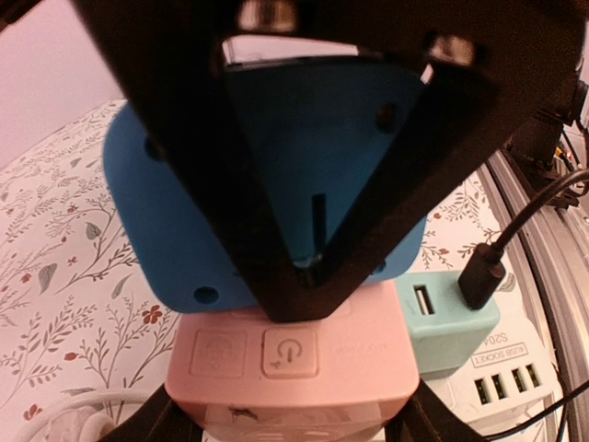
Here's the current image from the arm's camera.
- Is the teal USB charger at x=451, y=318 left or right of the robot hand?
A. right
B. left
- A.
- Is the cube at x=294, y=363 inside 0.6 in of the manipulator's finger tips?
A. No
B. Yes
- A.
